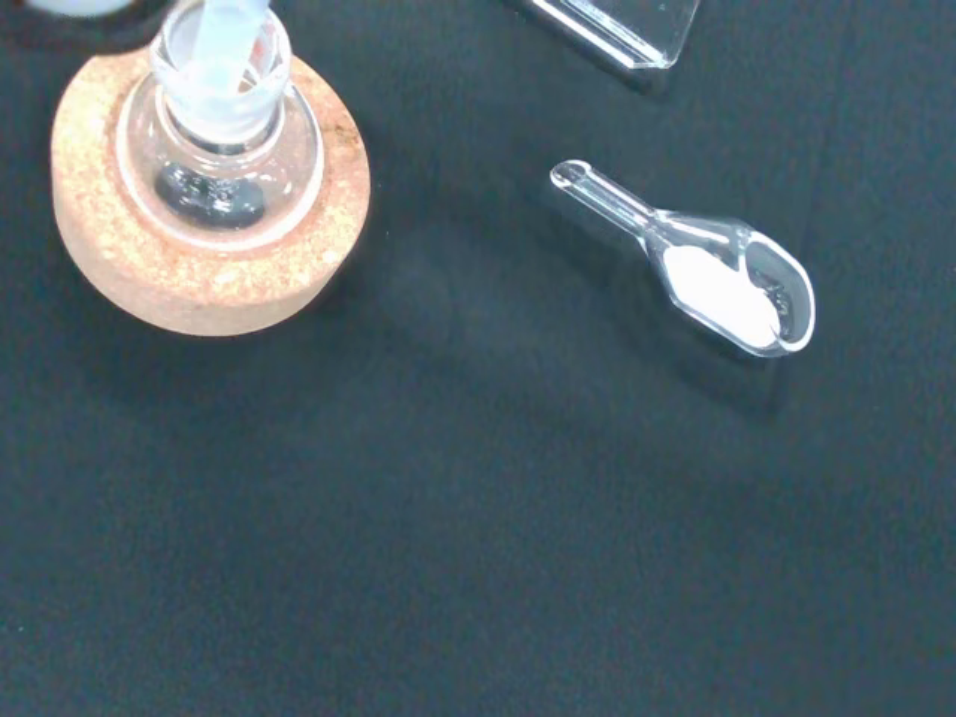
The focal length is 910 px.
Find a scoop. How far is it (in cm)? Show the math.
Pixel: (716, 284)
Edges: (551, 169), (814, 329)
Apparent span = sqrt((814 - 551)^2 + (329 - 169)^2) = 308 px
True span: about 10.8 cm
Distance = focal length * true span / apparent span = 910 * 10.8 / 308 = 31.9 cm
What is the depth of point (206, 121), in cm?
20.7
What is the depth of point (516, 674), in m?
0.26
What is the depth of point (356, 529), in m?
0.25
